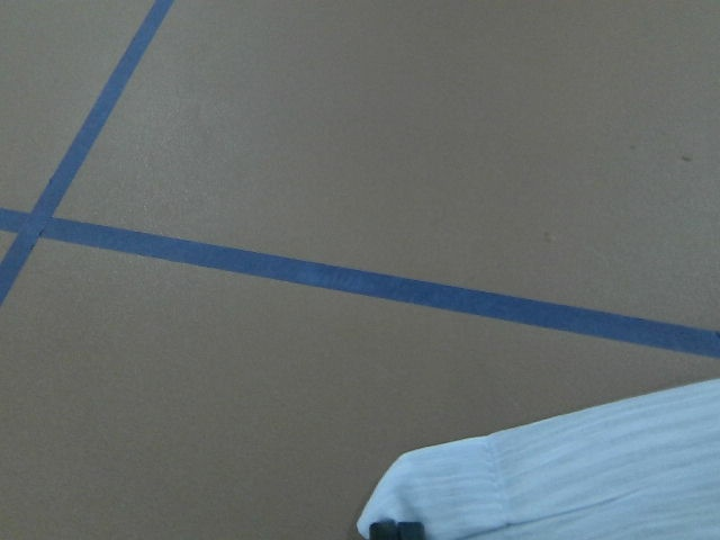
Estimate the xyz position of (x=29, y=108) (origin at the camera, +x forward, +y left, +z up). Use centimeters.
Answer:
(25.4, 16.1, 8.0)

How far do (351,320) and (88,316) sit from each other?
4.03 inches

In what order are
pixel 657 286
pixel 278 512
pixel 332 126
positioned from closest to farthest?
pixel 278 512 < pixel 657 286 < pixel 332 126

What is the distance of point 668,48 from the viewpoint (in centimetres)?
24.7

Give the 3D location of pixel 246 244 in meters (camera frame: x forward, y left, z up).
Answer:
(0.213, 0.046, 0.012)

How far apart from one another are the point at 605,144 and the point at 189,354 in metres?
0.19

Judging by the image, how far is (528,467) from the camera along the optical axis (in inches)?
6.58

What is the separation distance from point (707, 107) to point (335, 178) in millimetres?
167

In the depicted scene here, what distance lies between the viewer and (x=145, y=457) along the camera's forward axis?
0.584 feet

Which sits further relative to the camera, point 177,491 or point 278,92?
point 278,92

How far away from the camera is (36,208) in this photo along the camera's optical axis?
0.745 ft

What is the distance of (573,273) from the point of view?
0.20 meters

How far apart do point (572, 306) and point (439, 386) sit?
58mm

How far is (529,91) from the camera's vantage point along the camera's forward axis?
0.24 m

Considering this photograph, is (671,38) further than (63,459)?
Yes

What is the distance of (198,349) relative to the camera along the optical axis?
194mm

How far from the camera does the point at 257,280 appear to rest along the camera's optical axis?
8.08 inches

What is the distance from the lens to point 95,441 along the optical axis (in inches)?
7.14

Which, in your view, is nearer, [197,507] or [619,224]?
[197,507]

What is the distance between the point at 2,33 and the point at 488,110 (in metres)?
0.26

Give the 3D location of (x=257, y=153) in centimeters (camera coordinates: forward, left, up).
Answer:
(23.3, 4.6, 5.3)

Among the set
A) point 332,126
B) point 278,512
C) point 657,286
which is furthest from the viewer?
point 332,126

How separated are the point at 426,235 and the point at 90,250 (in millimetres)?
138
